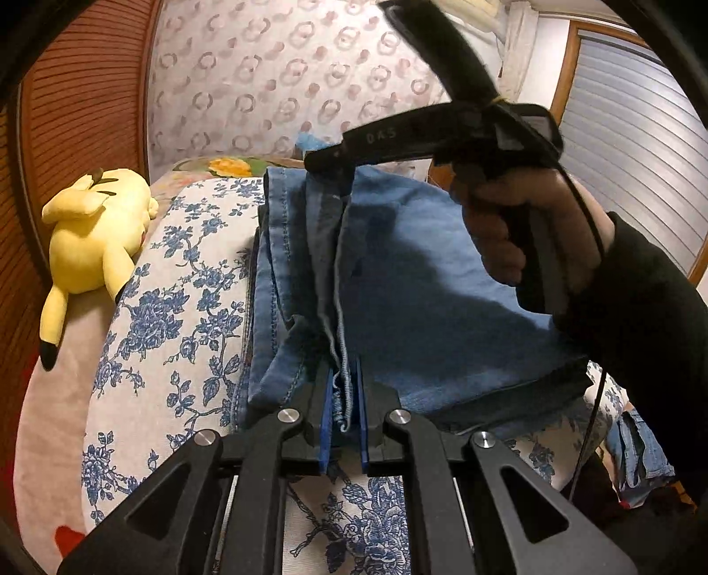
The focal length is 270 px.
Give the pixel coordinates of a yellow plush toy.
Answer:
(95, 239)

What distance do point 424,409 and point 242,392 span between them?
10.0 cm

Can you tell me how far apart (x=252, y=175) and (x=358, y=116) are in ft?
3.880

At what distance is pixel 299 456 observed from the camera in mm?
65

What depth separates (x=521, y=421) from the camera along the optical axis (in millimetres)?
143

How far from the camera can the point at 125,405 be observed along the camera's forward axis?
0.112 meters

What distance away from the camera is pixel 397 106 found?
168.6cm

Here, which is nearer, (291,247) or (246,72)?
(291,247)

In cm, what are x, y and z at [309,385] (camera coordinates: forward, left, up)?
(9.3, 1.3, -3.1)

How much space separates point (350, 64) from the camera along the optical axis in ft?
4.630

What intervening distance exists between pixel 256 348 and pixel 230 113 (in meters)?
1.994

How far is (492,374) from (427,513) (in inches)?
4.52

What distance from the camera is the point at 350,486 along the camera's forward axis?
11.7 cm

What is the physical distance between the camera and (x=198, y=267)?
209mm

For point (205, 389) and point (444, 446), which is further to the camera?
point (205, 389)

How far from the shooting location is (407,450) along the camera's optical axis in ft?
0.214

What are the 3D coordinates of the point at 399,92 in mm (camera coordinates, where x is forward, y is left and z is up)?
(1602, -394, 1541)

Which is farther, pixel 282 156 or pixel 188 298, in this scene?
pixel 282 156
